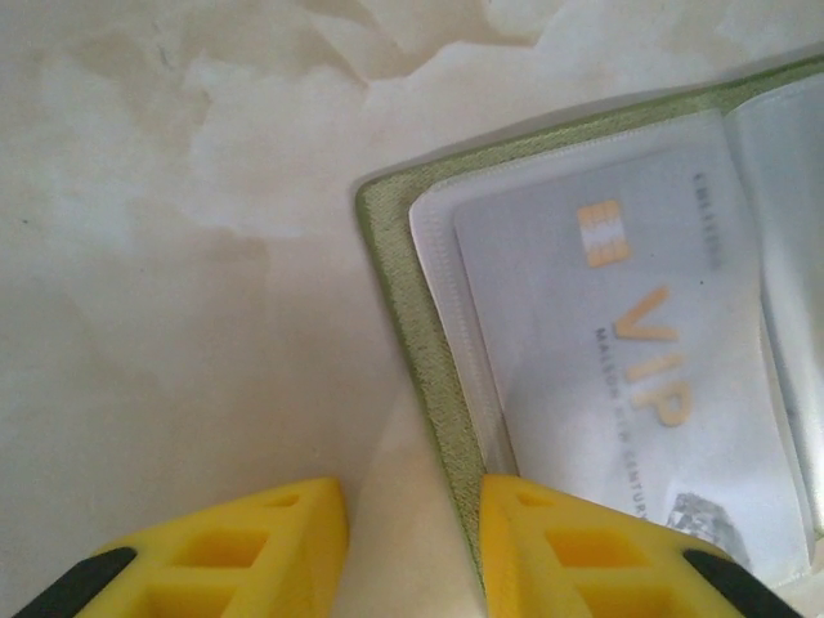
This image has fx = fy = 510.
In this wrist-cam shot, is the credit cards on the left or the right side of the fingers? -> Pretty sure it's right.
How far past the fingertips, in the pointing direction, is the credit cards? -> Roughly 1.7 centimetres ahead of the tips.
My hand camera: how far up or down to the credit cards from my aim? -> Moving 2.2 centimetres up aligns it.
